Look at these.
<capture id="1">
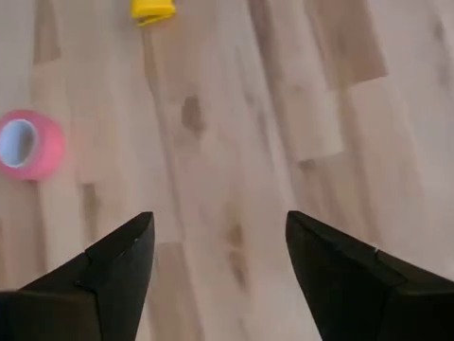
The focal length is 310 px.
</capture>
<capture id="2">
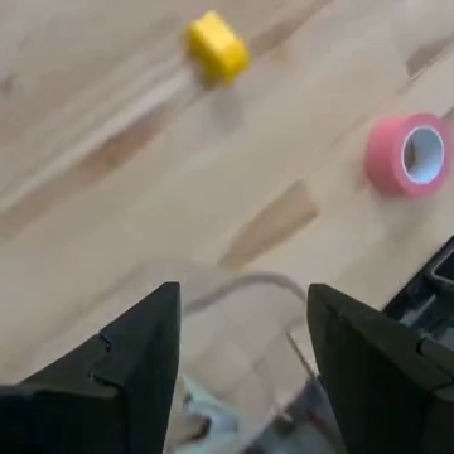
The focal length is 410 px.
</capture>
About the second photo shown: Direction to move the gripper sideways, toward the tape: right.
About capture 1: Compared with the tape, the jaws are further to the right in the image.
